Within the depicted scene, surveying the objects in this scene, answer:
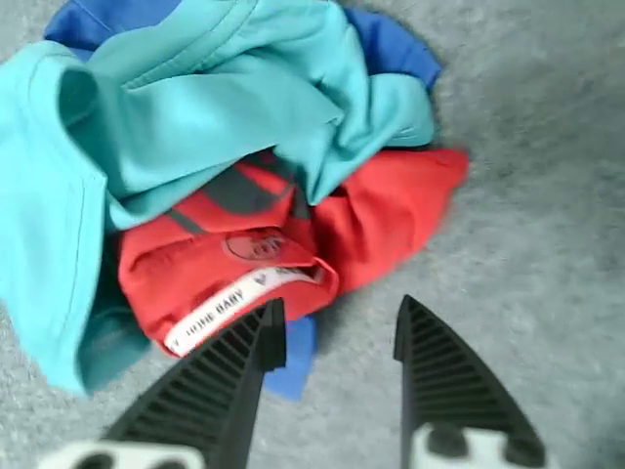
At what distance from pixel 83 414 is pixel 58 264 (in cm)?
20.4

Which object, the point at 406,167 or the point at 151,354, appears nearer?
the point at 406,167

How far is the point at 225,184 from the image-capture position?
18.0 cm

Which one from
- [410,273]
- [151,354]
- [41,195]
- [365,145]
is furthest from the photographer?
[151,354]

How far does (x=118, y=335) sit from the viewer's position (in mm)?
178

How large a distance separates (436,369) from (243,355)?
0.044 meters

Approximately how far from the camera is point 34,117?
14.0 centimetres

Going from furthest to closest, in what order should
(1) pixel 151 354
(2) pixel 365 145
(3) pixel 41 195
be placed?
(1) pixel 151 354 → (2) pixel 365 145 → (3) pixel 41 195

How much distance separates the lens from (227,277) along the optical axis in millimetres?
175

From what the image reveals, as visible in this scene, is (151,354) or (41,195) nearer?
(41,195)

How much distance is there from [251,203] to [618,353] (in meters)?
0.189

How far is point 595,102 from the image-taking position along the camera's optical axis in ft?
0.689

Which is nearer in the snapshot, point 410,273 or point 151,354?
point 410,273

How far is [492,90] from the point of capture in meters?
0.223

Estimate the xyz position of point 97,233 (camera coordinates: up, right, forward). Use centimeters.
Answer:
(0.1, -7.5, 15.5)

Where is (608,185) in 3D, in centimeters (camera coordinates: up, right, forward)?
(2.4, 14.2, 21.0)

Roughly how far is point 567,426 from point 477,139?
0.494ft

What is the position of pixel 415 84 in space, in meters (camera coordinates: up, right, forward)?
(0.073, 0.051, 0.215)

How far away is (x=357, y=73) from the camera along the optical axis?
0.691 feet

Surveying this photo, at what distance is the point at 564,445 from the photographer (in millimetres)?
220

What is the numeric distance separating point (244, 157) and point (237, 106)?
2.2 cm

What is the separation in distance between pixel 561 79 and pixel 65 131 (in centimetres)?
21.6

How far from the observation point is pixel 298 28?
21.1cm
